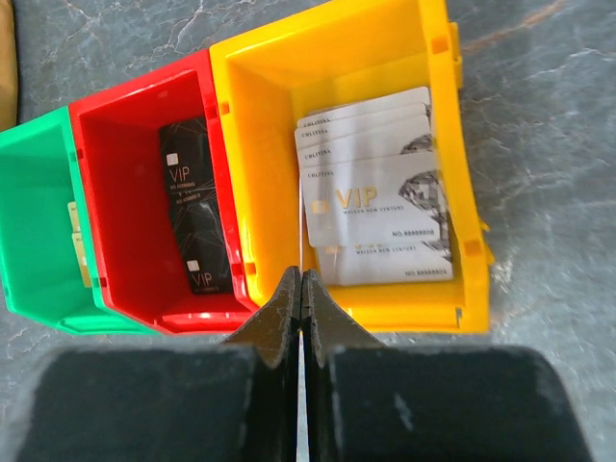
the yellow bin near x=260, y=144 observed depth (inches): 8.7
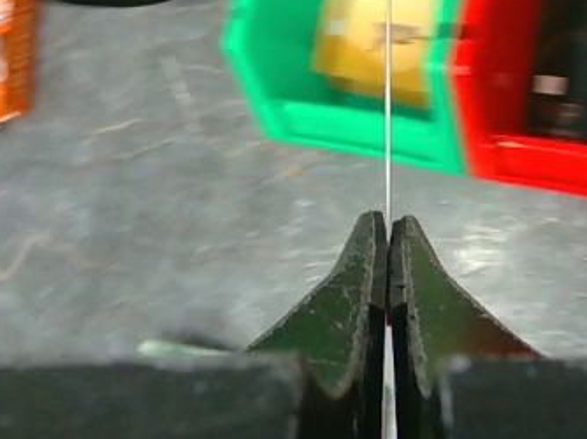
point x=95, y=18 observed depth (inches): 20.4
